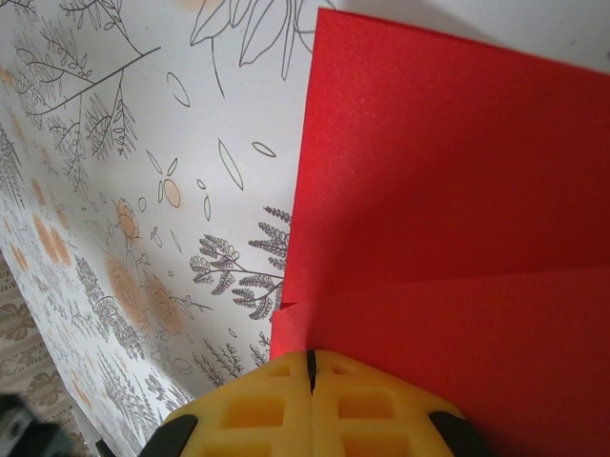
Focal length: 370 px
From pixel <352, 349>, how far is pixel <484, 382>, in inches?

1.1 inches

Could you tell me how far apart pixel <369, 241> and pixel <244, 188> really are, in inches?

1.4 inches

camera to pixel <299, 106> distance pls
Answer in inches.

2.7 inches

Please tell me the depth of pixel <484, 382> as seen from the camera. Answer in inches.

2.5 inches

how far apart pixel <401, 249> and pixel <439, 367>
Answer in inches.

0.9 inches

